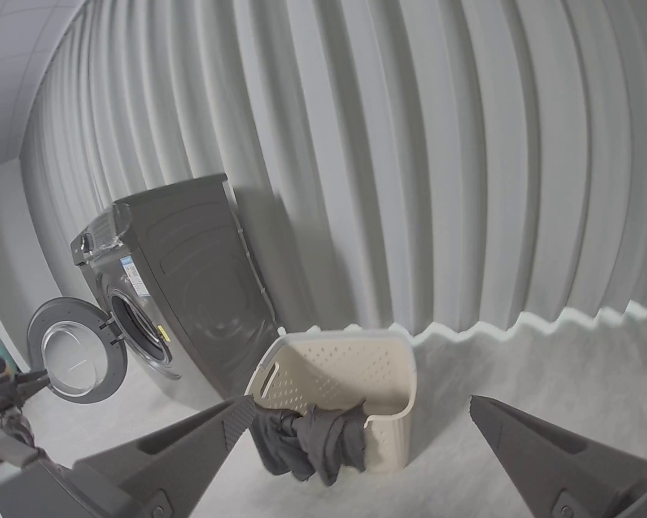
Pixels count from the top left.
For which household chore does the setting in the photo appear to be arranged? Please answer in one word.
Laundry
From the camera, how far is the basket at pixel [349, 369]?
65 centimeters.
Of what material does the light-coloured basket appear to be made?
The basket appears to be made of plastic.
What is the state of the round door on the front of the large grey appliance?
Wide open
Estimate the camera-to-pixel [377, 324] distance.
100 centimeters.
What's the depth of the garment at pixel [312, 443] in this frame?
38 centimeters.
